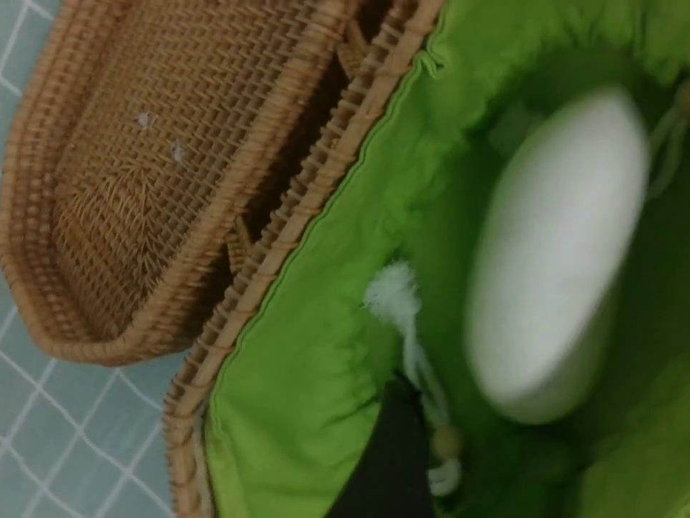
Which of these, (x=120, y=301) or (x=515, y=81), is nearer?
(x=515, y=81)

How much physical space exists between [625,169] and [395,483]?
15.3cm

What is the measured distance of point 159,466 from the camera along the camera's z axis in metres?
0.38

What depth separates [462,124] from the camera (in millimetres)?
226

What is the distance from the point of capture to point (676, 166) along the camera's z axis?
210 millimetres

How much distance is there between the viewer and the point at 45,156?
36.5 cm

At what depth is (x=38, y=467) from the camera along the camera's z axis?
16.39 inches

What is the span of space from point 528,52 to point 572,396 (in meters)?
0.12

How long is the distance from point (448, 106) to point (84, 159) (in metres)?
0.23

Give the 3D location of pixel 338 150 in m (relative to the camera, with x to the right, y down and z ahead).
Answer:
(-0.002, -0.032, 0.193)

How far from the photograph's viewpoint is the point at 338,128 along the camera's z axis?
0.633ft

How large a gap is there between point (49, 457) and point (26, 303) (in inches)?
5.20

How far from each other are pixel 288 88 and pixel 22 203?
0.21 meters

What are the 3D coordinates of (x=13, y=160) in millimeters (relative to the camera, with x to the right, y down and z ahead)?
(-181, -54, 362)

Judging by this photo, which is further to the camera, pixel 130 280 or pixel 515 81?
pixel 130 280

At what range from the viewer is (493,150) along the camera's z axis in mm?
241

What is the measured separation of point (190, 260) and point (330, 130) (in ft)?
0.32

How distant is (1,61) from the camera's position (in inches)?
16.28

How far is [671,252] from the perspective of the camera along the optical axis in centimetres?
20.9

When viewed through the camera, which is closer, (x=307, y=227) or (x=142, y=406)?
(x=307, y=227)

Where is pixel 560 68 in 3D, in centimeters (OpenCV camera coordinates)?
(7.2, -6.4, 21.9)
